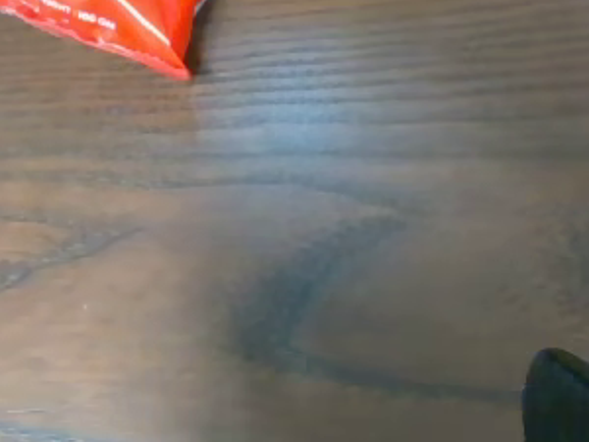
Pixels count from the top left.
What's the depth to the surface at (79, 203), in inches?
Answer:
The distance from the camera to the surface at (79, 203) is 7.8 inches.
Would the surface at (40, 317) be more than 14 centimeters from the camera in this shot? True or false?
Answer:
true
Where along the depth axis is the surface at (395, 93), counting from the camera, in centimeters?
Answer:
The estimated depth of the surface at (395, 93) from the camera is 20.7 centimeters.
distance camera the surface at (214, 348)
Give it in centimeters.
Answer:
The surface at (214, 348) is at a depth of 18.2 centimeters.
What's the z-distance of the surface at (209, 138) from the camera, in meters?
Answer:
Seen from the camera, the surface at (209, 138) lies at a depth of 0.205 meters.
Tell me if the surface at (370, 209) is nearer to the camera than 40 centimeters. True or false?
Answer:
true
